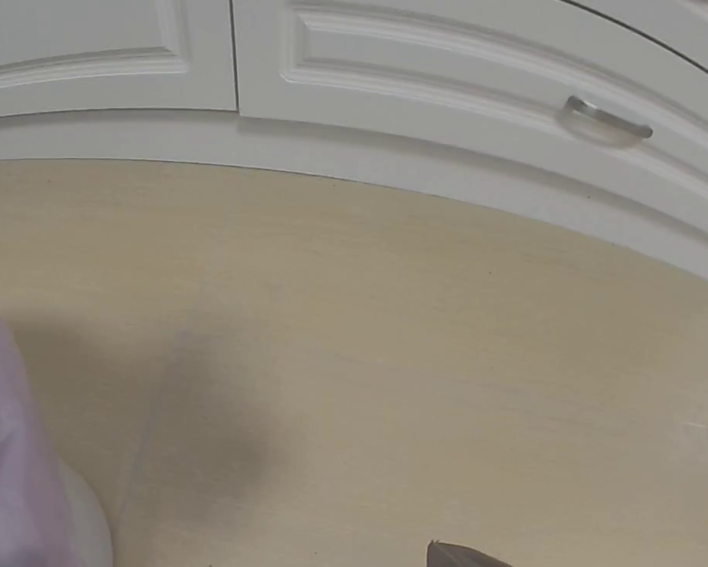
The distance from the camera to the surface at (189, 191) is 47 centimetres.
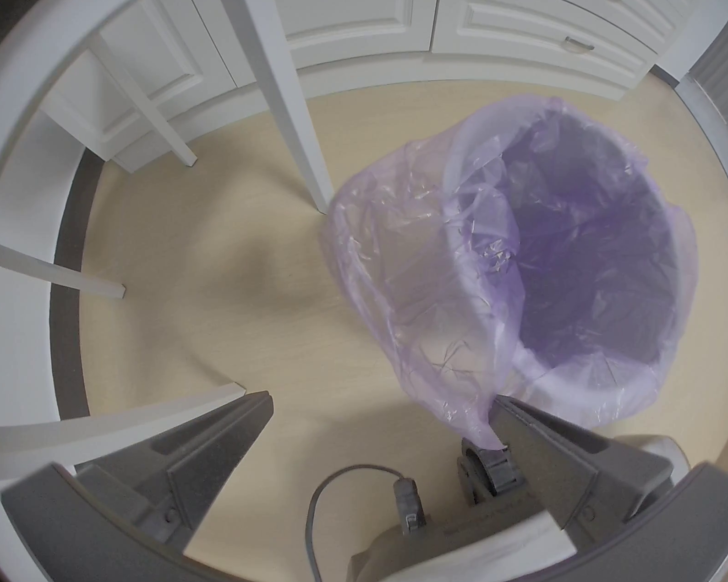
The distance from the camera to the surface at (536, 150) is 15 centimetres.
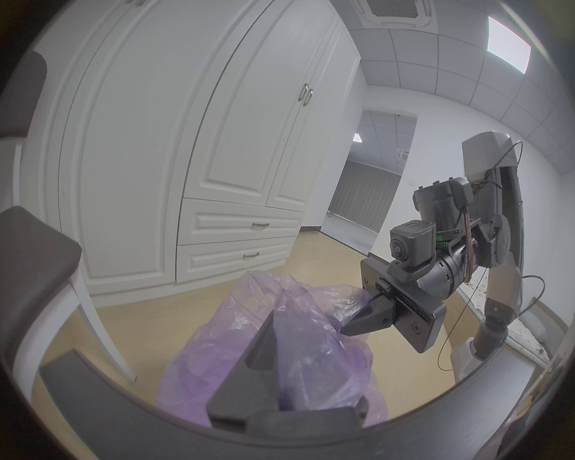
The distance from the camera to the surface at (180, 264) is 54 centimetres.
